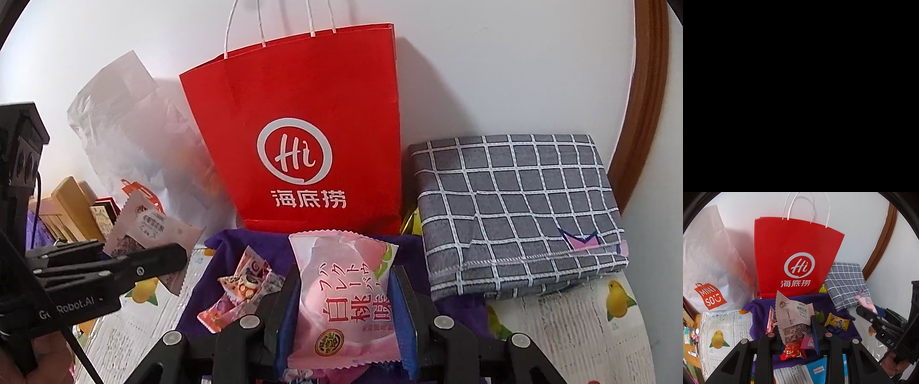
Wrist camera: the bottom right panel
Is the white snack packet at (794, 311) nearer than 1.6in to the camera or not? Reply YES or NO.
NO
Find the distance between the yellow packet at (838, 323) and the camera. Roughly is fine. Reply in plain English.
The yellow packet at (838, 323) sits about 11in away.
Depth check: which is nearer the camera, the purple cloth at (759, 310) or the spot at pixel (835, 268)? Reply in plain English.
The nearer one is the purple cloth at (759, 310).
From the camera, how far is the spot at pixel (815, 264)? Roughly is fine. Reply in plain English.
10in or so.
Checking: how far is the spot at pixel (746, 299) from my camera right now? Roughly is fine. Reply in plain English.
That's 10in.
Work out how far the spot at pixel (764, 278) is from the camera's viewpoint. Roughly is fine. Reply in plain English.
Roughly 9in from the viewpoint.
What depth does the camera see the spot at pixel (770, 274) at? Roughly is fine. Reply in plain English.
Its depth is about 9in.
